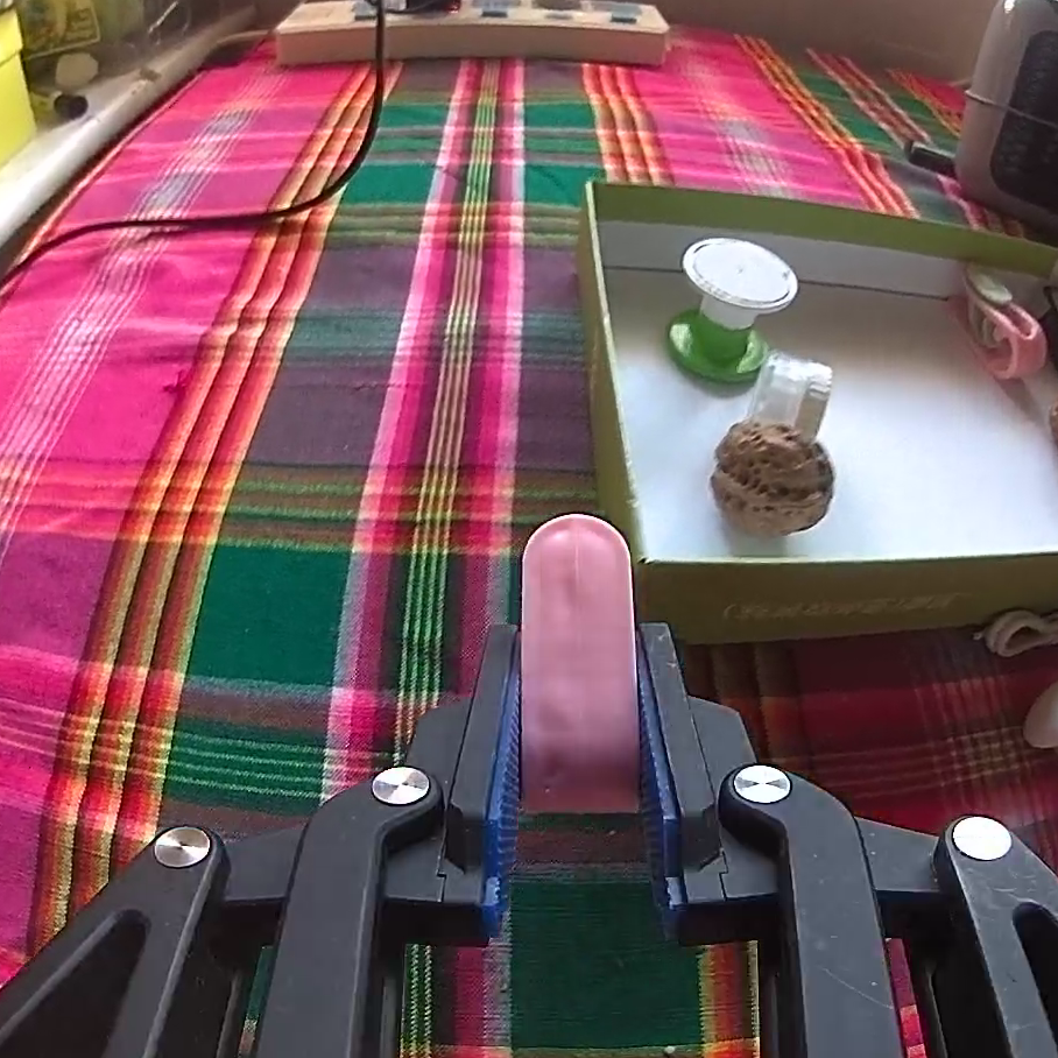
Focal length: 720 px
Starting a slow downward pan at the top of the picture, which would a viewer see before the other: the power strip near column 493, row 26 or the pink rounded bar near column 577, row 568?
the power strip

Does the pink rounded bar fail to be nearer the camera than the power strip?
no

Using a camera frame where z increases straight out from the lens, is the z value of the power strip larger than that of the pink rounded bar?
yes

